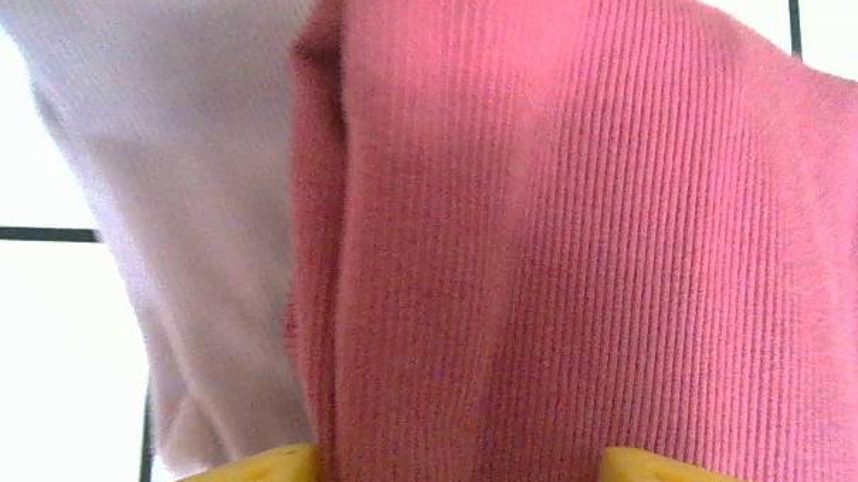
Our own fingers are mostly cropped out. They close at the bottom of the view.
In this image, the ribbed red cloth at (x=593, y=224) sits on the gripper's right.
The camera is separated from the ribbed red cloth by 9.3 centimeters.
